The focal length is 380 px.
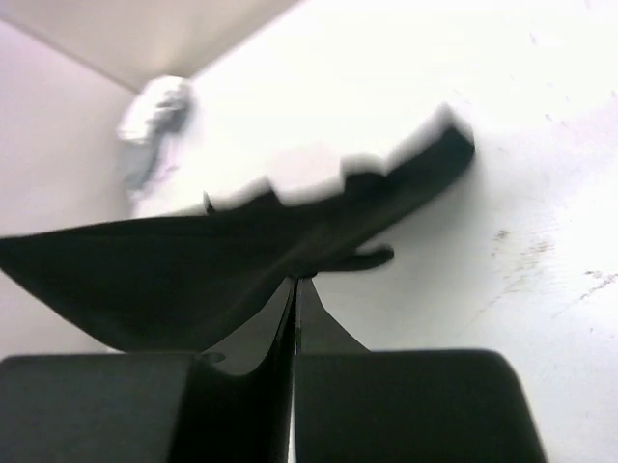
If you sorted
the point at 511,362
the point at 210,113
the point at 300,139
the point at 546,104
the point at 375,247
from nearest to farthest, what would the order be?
the point at 511,362 → the point at 546,104 → the point at 375,247 → the point at 300,139 → the point at 210,113

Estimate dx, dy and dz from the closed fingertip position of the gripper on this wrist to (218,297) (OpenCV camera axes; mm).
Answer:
(-62, 26, 126)

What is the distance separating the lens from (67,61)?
82.2cm

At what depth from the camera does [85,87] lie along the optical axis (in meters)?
0.84

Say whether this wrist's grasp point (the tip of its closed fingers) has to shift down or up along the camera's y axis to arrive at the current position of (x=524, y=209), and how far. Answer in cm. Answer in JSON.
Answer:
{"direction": "up", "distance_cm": 4.1}

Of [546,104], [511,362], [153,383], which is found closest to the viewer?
[153,383]

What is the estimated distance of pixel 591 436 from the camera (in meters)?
0.26

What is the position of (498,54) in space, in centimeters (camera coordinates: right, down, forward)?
(18.7, -18.0, 37.3)

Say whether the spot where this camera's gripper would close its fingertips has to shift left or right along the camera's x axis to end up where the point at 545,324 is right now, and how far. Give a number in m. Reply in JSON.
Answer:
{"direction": "right", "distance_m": 0.187}

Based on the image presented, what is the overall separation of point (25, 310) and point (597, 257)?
865 mm

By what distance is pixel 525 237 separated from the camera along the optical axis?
31.6cm

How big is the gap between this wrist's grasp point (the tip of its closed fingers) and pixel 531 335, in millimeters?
239

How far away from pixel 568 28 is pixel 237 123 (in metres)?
0.48

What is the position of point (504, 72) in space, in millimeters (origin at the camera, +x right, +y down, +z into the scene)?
(188, -158, 365)

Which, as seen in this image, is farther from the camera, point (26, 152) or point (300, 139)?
point (26, 152)

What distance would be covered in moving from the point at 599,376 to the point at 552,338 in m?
0.04

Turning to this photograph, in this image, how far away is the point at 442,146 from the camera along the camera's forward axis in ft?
1.23

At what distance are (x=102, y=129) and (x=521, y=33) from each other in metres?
0.85

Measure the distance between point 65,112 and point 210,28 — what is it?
0.37 m

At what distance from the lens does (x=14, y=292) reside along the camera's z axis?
69.0 centimetres

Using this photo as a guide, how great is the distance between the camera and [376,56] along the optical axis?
1.583ft

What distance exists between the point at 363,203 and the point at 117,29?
26.28 inches

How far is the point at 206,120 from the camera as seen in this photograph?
0.73m

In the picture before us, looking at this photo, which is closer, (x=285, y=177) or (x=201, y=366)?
(x=201, y=366)

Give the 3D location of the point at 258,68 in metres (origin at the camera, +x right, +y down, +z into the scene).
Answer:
(-0.091, -0.291, 0.659)

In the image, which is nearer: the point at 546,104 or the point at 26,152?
the point at 546,104

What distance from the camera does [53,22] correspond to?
28.70 inches
